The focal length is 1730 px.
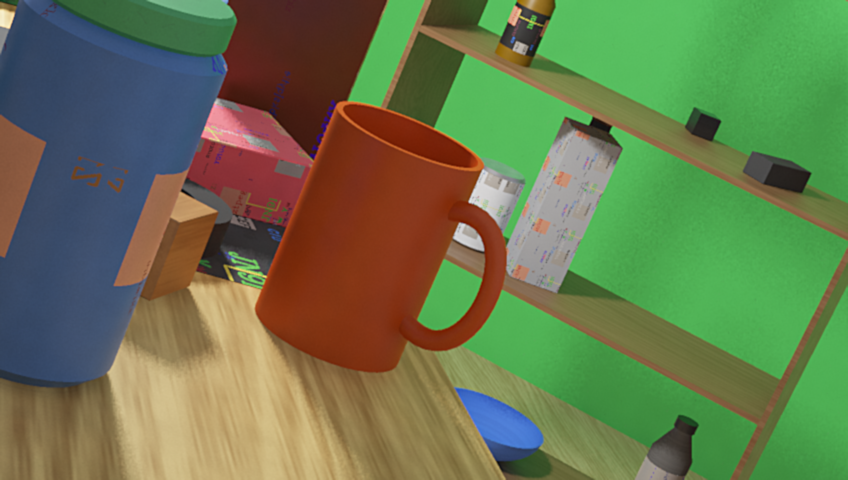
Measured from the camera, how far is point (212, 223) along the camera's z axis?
78.8 centimetres

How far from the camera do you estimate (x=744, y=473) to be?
2.180 metres

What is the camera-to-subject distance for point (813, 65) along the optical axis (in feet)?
10.598

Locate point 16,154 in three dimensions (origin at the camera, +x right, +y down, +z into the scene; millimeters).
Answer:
(-143, -30, 608)

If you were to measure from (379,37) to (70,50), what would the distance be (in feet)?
9.723

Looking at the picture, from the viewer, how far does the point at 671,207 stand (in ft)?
11.022

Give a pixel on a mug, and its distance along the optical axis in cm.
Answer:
(377, 242), 76.5 cm

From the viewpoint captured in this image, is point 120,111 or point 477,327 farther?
point 477,327

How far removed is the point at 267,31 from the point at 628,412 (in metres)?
2.528

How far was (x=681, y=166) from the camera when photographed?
131.62 inches

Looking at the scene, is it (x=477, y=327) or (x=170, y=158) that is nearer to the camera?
(x=170, y=158)

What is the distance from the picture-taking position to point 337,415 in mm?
729

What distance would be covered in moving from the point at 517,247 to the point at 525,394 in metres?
1.229

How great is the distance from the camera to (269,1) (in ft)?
3.280

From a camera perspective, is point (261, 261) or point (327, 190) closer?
point (327, 190)

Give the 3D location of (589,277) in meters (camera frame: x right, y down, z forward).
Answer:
(0.328, 0.074, 3.436)

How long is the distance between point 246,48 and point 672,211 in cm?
242.4

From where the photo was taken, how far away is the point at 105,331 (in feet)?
2.105
